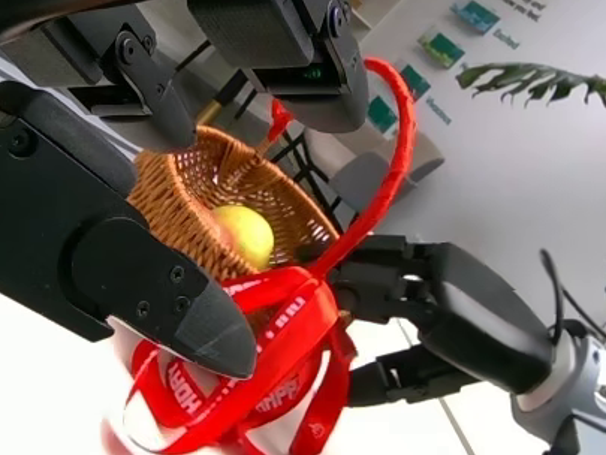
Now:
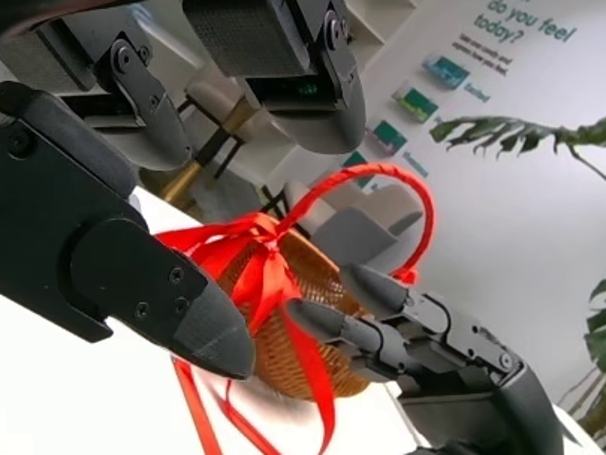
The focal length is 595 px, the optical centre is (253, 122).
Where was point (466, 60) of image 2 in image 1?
[496, 5]
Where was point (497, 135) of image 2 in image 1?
[526, 82]
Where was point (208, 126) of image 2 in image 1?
[228, 69]
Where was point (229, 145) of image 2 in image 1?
[248, 88]
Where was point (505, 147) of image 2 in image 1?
[534, 95]
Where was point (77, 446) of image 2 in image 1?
[84, 390]
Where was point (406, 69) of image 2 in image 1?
[433, 13]
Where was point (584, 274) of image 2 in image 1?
[605, 226]
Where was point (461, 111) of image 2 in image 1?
[489, 57]
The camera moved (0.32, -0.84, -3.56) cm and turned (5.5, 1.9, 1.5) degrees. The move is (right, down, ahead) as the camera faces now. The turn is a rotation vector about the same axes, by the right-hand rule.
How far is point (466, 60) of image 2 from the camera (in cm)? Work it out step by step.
In image 1: (496, 5)
Lens distortion: small
Without the rotation = (496, 5) rotated by (-5.5, -1.9, -1.5) degrees = (468, 59)
Disparity in x = 468 - 466 = 2 px, too small to triangulate
Estimated depth ≈ 362.1 cm
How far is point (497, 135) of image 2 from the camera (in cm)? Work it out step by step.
In image 1: (526, 82)
Lens distortion: small
Without the rotation = (526, 82) rotated by (-5.5, -1.9, -1.5) degrees = (501, 133)
Disparity in x = 501 - 497 = 4 px, too small to triangulate
Estimated depth ≈ 205.1 cm
